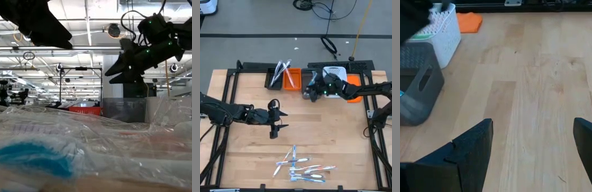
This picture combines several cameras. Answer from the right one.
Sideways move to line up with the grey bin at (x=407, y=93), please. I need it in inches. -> 7 in to the left.
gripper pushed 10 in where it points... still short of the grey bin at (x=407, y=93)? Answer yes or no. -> No.
